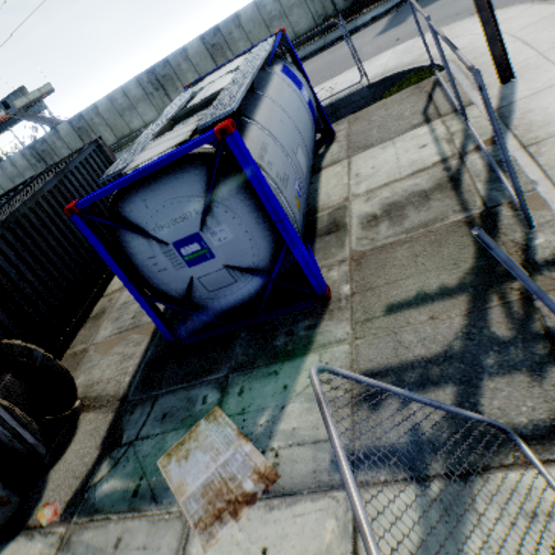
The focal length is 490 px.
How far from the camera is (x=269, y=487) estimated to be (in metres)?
5.37

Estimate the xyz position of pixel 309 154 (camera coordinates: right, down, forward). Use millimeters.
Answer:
(598, -2511, 9732)

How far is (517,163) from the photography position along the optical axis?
785 centimetres

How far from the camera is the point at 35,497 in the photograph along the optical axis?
23.1 ft

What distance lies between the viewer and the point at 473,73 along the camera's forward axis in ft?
18.1

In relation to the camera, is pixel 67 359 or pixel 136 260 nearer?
pixel 136 260

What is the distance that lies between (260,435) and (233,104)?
456cm

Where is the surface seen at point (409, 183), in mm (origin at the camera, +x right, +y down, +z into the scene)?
(2321, -1739, 8971)

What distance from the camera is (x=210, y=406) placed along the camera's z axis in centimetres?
680

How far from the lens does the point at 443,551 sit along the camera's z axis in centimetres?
420

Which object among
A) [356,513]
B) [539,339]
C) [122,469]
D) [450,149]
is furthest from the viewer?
[450,149]

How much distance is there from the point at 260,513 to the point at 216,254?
3.45 metres

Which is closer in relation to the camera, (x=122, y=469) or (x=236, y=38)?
(x=122, y=469)

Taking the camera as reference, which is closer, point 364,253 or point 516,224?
point 516,224

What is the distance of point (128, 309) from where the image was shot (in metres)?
10.6

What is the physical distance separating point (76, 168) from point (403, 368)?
1054cm

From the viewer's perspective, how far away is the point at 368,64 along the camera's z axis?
16.7m

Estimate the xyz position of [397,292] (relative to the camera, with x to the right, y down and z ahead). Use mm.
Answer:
(1571, 166, 6827)

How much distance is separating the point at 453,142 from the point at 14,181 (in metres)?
34.2

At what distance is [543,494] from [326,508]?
1.82m

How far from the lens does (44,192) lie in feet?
36.9

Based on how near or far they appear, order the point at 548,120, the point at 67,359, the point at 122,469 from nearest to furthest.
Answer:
the point at 122,469 → the point at 548,120 → the point at 67,359

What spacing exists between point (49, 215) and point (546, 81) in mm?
10891
